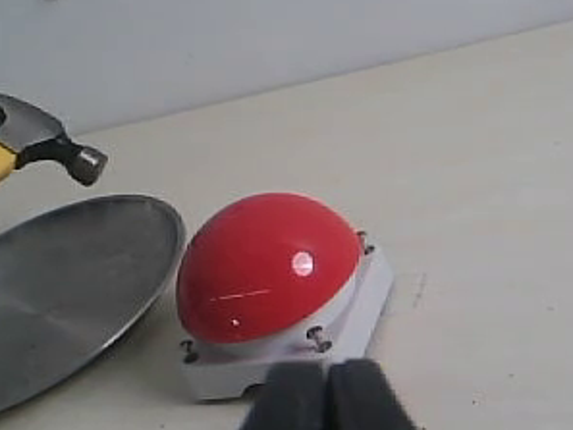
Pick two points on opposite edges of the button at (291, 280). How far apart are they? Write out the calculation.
Actual size ≈ 10.4 cm
Edges: (179, 319), (381, 249)
Size in pixels = √((381 - 179)² + (319 - 249)²) = 214 px
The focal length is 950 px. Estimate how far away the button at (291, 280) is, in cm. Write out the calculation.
Depth = focal length · actual size / size in pixels = 950 · 10.4 / 214 = 46.2 cm
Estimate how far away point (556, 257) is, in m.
0.456
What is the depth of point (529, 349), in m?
0.409
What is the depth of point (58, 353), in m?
0.551
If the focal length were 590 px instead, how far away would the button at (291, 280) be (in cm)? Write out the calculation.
Depth = focal length · actual size / size in pixels = 590 · 10.4 / 214 = 28.7 cm
